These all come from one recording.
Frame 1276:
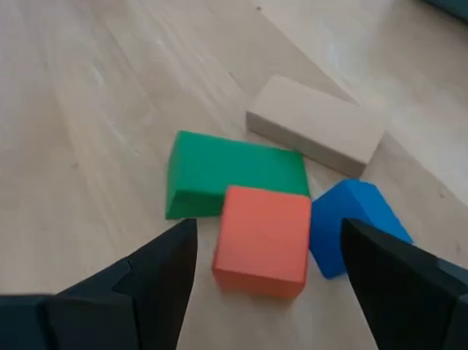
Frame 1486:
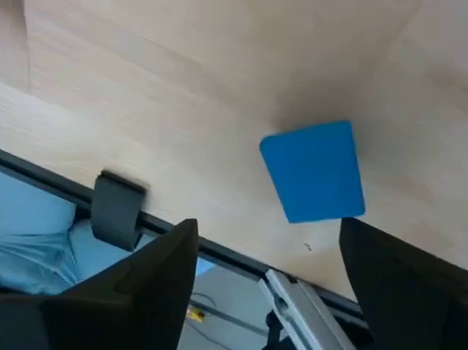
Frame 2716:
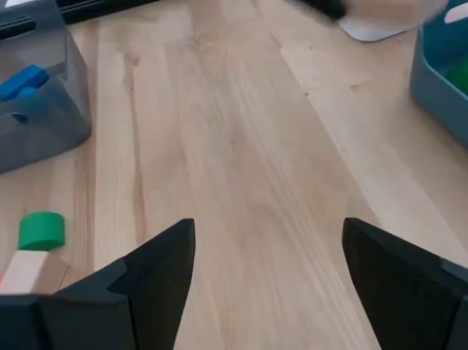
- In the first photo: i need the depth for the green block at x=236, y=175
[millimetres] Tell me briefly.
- 131 mm, roughly.
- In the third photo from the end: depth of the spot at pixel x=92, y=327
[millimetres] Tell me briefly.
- The depth is 45 mm.
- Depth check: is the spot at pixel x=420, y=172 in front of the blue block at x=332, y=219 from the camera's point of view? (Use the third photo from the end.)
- no
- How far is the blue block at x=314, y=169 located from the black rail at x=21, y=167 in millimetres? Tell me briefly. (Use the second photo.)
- Around 163 mm.
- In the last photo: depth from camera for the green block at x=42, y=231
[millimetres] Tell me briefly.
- Maybe 269 mm.
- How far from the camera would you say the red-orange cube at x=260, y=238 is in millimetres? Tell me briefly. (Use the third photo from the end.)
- That's 103 mm.
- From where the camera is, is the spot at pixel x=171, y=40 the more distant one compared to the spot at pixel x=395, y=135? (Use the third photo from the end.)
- yes
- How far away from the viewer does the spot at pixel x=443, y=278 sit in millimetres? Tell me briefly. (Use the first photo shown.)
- Around 63 mm.
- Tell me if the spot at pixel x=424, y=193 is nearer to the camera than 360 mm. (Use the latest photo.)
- yes
